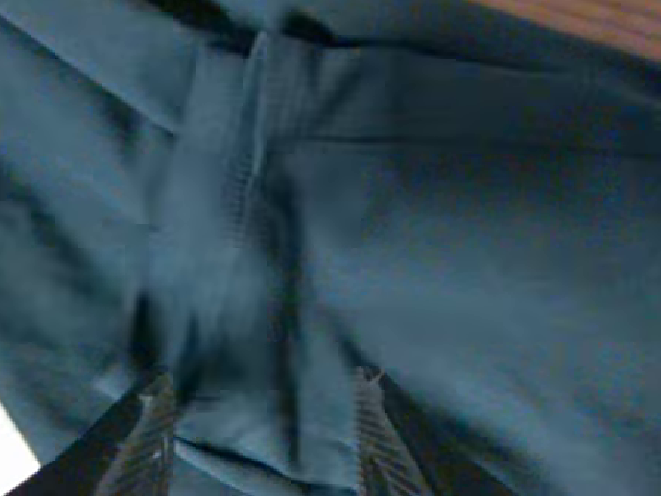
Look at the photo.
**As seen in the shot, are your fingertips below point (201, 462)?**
no

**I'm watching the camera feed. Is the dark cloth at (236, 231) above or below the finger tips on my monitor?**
above

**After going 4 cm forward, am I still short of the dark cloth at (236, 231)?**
yes

